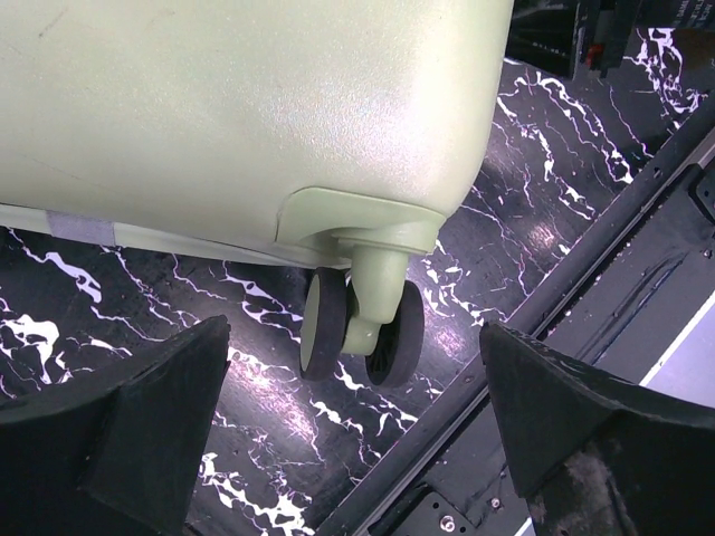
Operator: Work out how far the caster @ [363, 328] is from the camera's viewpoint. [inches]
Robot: 7.8
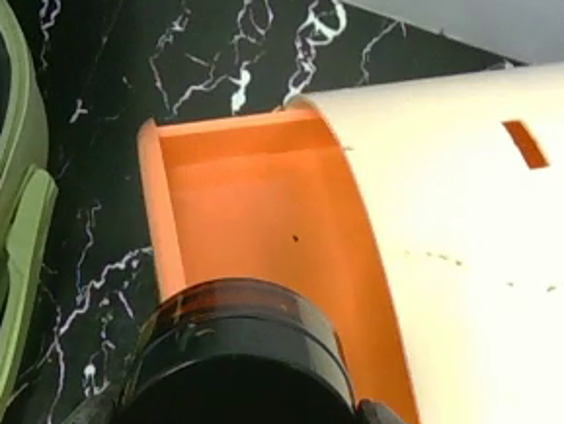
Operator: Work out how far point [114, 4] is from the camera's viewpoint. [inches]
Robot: 20.3
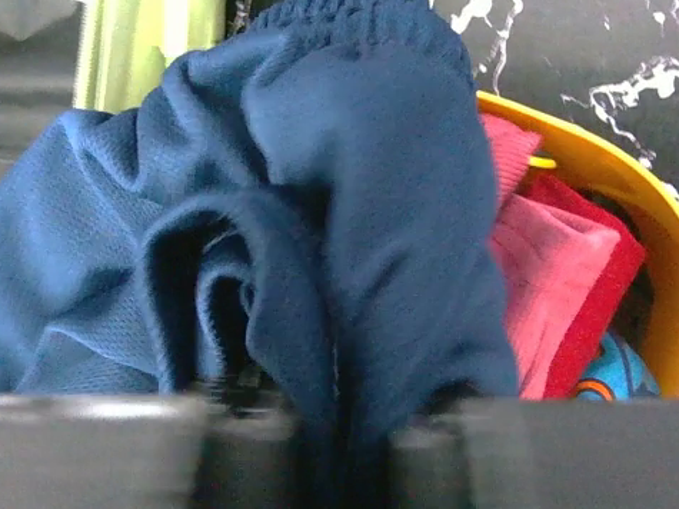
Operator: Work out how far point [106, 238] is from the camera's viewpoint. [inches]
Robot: 4.9
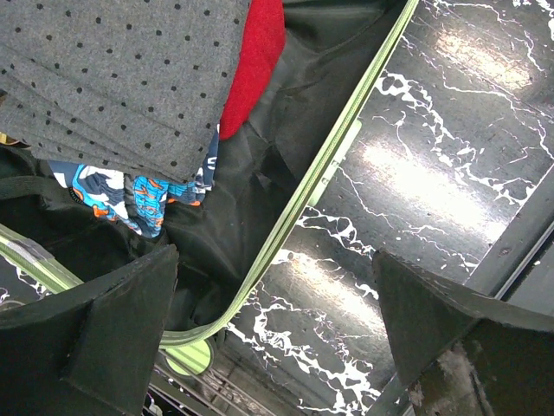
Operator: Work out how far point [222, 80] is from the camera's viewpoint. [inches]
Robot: 9.8
